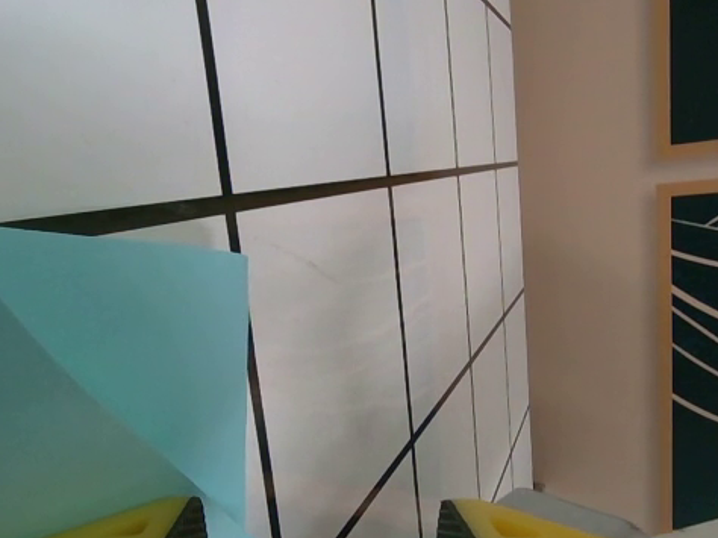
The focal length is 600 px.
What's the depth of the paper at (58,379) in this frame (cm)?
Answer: ~8.5 cm.
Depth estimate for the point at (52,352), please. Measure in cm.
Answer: ~8.5 cm.
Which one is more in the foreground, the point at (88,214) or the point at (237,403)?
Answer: The point at (88,214).
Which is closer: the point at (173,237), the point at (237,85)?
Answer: The point at (173,237).
